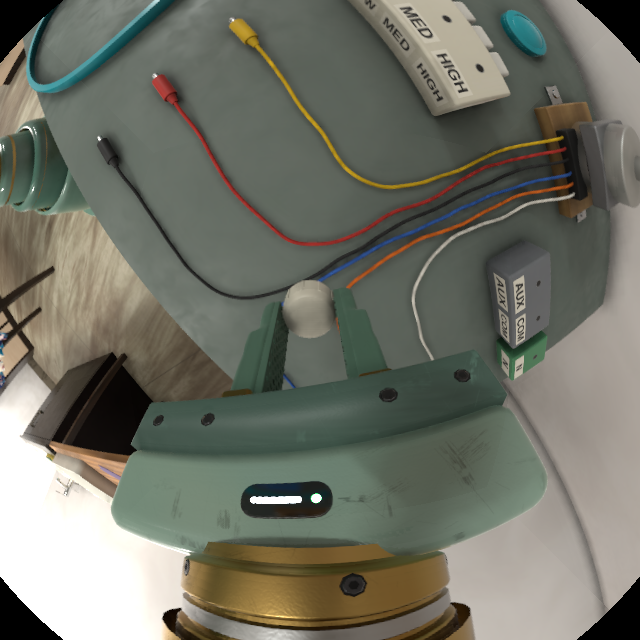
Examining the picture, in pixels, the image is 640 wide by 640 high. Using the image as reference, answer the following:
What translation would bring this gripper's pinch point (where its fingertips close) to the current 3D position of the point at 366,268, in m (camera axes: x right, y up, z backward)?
(0.045, 0.036, -0.050)

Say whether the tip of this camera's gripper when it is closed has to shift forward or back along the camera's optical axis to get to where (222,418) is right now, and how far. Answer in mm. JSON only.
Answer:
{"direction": "back", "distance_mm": 91}

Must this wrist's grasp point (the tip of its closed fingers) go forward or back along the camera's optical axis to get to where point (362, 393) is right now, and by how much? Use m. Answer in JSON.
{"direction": "back", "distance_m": 0.092}

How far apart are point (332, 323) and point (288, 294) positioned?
0.101 ft

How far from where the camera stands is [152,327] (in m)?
1.16

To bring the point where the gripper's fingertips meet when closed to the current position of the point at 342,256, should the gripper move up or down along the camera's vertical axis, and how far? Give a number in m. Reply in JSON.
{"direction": "up", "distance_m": 0.044}

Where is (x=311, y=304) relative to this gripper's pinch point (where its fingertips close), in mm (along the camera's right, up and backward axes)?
(1, 2, 18)

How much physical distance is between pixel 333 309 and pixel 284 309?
0.091ft

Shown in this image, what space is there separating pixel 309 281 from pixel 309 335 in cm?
3.2

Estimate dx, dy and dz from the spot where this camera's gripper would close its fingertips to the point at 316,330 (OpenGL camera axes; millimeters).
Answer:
(4, -13, 9)

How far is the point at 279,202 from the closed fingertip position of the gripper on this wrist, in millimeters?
88

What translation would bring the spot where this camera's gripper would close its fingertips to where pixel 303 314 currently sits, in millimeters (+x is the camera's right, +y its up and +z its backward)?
(-3, -4, 16)

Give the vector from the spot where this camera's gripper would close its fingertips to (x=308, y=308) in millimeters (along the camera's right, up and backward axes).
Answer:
(0, -1, 17)

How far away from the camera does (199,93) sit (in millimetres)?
116

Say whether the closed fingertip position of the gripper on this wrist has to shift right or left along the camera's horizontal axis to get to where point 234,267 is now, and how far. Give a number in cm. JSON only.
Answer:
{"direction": "left", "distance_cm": 6.6}

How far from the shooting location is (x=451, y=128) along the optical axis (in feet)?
0.45

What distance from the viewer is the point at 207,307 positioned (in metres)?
0.22

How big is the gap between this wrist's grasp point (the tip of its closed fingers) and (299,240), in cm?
6.7

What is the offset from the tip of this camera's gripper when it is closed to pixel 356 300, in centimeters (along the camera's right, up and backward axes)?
(3.9, 1.0, -6.5)

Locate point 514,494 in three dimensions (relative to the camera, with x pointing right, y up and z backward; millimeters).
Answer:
(36, -32, -27)
